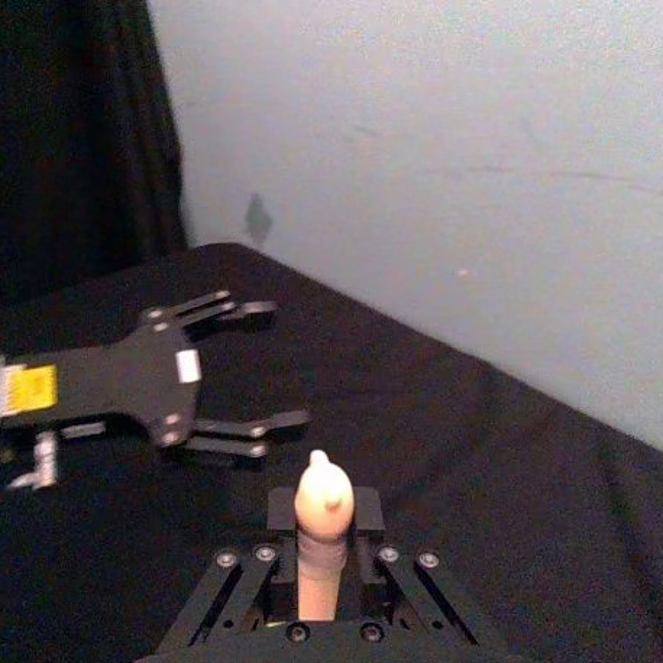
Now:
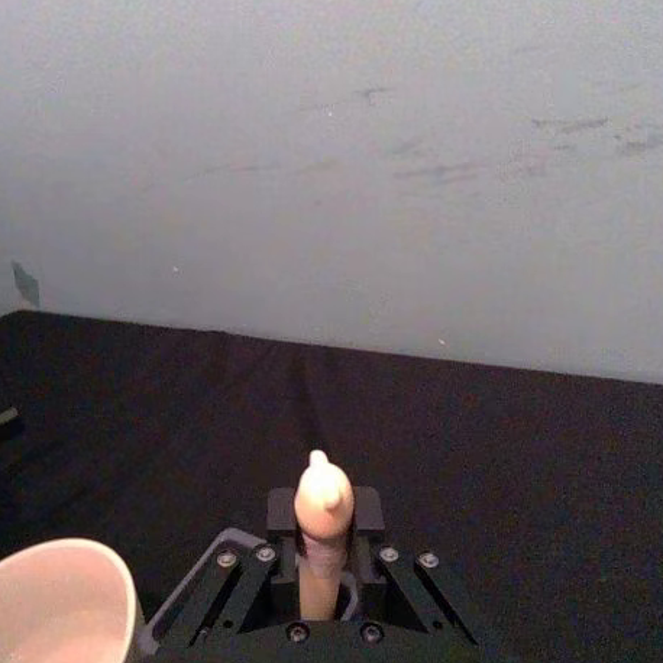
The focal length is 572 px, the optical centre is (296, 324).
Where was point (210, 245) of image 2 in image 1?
[534, 263]
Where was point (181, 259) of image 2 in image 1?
[479, 264]
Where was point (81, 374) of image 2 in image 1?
[308, 348]
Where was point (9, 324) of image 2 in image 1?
[232, 259]
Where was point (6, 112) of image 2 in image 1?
[334, 29]
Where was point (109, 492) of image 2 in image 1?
hidden
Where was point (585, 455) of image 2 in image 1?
out of view
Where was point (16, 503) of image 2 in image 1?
[225, 486]
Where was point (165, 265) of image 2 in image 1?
[452, 263]
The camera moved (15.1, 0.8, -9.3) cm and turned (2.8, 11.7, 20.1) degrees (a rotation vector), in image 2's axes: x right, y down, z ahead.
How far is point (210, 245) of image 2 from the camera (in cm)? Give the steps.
Match in image 1: (534, 263)
Lens distortion: small
Corrected for the turn = (534, 263) rotated by (-2.8, -11.7, -20.1) degrees = (379, 240)
Shift in x = 379 - 210 = 169 px
Pixels from centre = 379 - 296 = 83 px
Depth = (focal length * move right - pixels from centre * move ahead) / shift = (572 * 15.1 - 83 * (-9.3)) / 169 = (8637.2 - (-771.9)) / 169 = 9409.1 / 169 = 55.7 cm
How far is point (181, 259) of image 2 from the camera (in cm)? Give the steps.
Match in image 1: (479, 264)
Lens distortion: small
Corrected for the turn = (479, 264) rotated by (-2.8, -11.7, -20.1) degrees = (333, 257)
Shift in x = 333 - 181 = 152 px
Pixels from centre = 333 - 296 = 37 px
Depth = (focal length * move right - pixels from centre * move ahead) / shift = (572 * 15.1 - 37 * (-9.3)) / 152 = (8637.2 - (-344.1)) / 152 = 8981.3 / 152 = 59.1 cm
